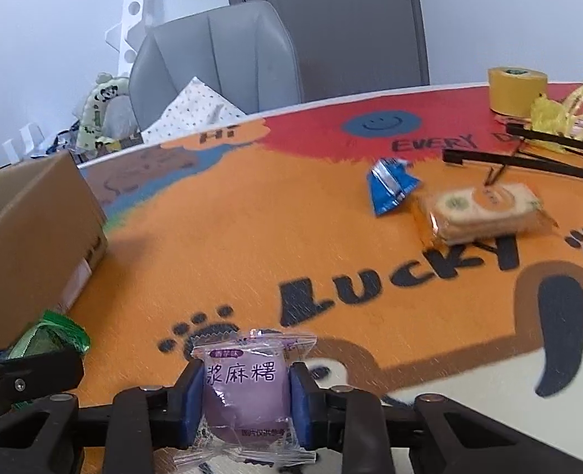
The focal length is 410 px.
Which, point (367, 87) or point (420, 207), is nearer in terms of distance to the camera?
point (420, 207)

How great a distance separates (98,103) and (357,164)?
1530 mm

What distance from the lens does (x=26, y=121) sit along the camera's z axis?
1.898m

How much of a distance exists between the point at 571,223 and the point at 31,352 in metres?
0.360

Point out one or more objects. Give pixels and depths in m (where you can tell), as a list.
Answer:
- clear-wrapped purple mochi (247, 394)
- orange cracker pack (481, 210): 0.265 m
- yellow tape roll (517, 90): 0.424 m
- blue packet (392, 185): 0.314 m
- black wire rack (572, 166)
- orange tablecloth (239, 249): 0.320 m

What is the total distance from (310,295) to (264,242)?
0.245ft

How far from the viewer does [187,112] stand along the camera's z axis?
1046 millimetres

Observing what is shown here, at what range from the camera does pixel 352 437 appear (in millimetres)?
74

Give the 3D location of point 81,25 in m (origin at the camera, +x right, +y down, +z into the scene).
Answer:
(-0.995, -1.068, 1.668)

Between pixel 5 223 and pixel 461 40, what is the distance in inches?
65.10

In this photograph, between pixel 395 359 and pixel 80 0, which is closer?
pixel 395 359

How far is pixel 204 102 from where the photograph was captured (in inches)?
41.27

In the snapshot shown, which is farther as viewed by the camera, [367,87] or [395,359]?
[367,87]

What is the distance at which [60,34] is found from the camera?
1674 millimetres

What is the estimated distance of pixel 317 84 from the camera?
1957 mm

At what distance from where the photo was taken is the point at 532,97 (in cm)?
41.9

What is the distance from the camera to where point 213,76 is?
3.555ft

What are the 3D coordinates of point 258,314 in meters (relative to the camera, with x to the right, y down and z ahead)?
(-0.021, 0.049, 0.258)
